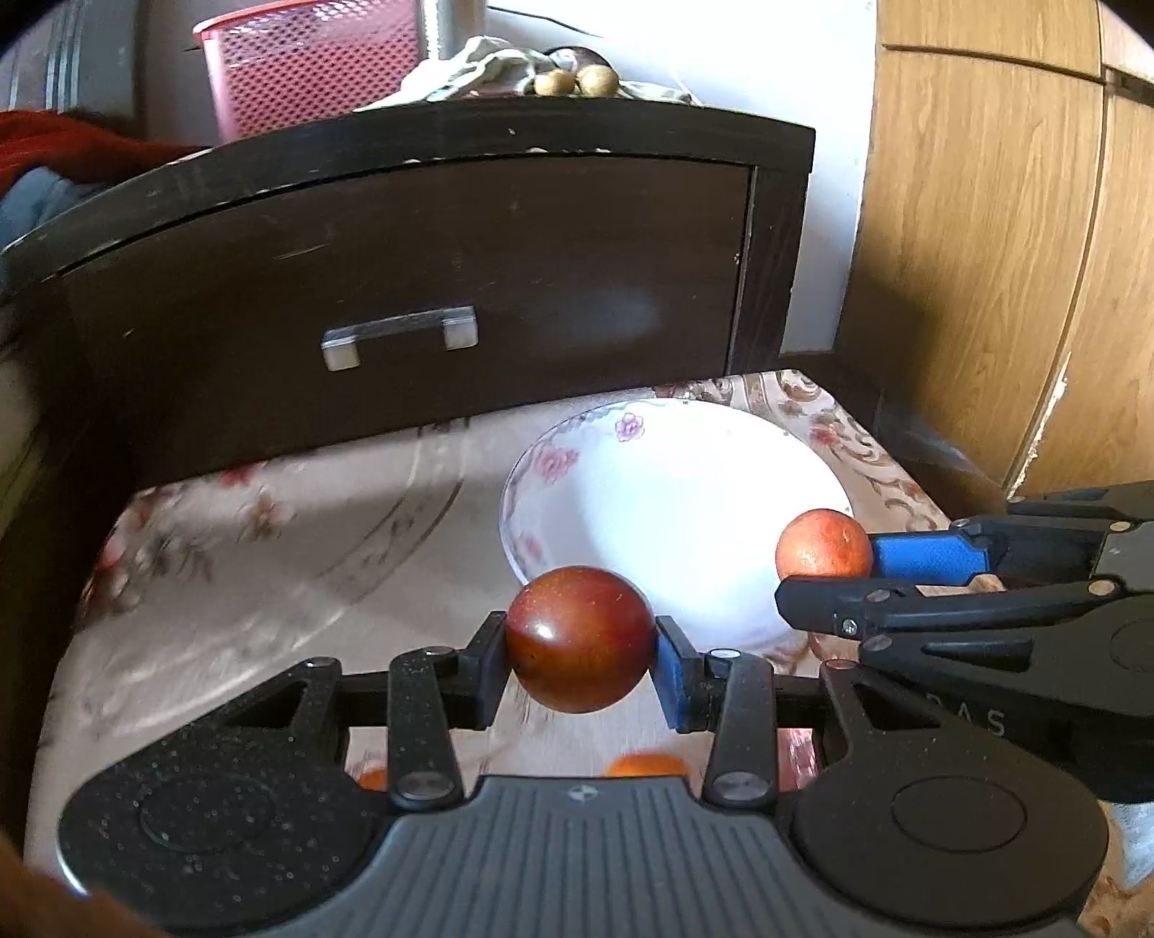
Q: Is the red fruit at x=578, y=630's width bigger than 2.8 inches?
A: No.
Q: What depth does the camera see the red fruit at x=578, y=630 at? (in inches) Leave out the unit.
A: 4.9
